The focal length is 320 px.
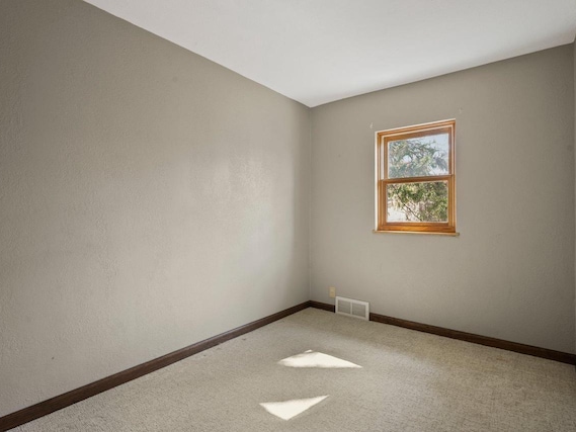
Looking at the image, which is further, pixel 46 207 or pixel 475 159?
pixel 475 159

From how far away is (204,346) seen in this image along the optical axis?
9.57ft

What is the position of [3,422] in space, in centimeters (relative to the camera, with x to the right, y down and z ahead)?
(-158, 115, 184)

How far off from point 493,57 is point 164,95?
113 inches

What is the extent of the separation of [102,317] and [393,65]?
10.5 feet

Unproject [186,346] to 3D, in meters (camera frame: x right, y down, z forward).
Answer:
(-0.87, 1.12, 2.80)

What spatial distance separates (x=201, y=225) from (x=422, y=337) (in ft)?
7.89

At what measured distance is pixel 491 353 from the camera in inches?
110

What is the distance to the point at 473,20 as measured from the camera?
7.65 ft

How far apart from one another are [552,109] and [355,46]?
1.72 meters

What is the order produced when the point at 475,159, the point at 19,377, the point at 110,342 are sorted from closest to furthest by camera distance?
the point at 19,377
the point at 110,342
the point at 475,159

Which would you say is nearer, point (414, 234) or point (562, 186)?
point (562, 186)

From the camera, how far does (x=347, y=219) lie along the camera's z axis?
391 cm

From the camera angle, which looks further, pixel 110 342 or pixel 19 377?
pixel 110 342

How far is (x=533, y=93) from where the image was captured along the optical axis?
2.75 meters

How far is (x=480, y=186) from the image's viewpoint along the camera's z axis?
9.92ft

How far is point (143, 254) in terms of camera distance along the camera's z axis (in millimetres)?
2518

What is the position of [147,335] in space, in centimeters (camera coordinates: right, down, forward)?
(-109, 92, 253)

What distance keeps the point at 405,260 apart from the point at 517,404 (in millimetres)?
1612

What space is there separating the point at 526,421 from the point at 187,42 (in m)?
3.55

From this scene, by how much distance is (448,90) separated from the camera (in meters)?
3.20

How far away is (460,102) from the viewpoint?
123 inches

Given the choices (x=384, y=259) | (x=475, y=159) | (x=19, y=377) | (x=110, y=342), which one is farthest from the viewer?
(x=384, y=259)
